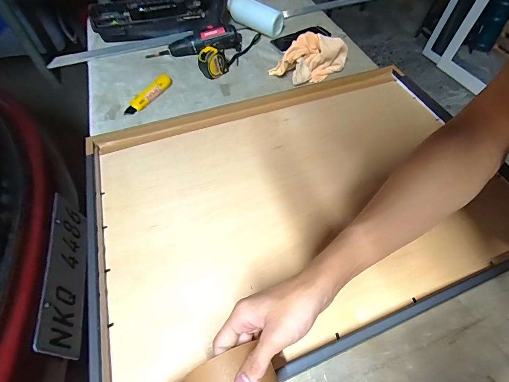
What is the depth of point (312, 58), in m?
0.670
